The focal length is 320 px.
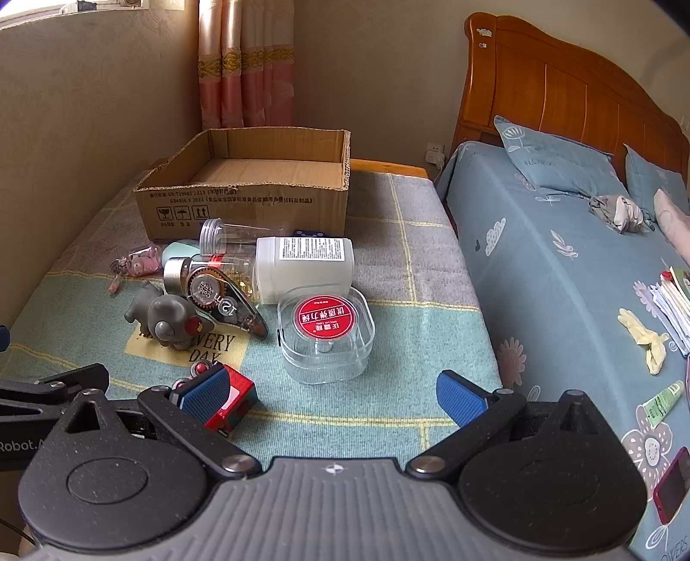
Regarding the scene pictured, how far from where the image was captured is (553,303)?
56.5 centimetres

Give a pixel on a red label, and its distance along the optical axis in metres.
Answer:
[326,337], 0.235 metres

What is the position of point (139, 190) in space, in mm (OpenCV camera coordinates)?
(-225, -121, 299)

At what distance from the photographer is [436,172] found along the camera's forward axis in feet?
4.612

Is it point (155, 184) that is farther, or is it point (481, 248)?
point (481, 248)

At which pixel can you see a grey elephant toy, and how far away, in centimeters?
(166,322), 22.7 centimeters

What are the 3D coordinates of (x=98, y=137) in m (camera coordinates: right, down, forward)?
(-0.401, -0.268, 0.375)

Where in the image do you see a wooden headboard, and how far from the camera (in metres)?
(561, 95), 0.944 metres

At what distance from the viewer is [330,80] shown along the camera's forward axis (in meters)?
1.129

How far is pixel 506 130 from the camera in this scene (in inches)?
39.48

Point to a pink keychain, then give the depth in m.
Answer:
[138,261], 0.302 m

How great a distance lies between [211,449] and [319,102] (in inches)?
56.49

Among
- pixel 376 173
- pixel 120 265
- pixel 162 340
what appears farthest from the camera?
pixel 376 173

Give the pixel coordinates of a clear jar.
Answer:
(233, 235)

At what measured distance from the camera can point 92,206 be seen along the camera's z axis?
0.398 meters

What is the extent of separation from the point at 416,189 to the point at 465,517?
51.4 centimetres

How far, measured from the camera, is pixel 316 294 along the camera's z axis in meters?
0.274

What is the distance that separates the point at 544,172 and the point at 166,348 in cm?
116.4

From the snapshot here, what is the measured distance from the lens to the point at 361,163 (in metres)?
0.551

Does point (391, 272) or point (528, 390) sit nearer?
point (391, 272)

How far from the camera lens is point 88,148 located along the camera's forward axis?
358 mm

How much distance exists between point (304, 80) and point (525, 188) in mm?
971

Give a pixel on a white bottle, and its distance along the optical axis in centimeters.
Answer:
(306, 268), 26.2 centimeters
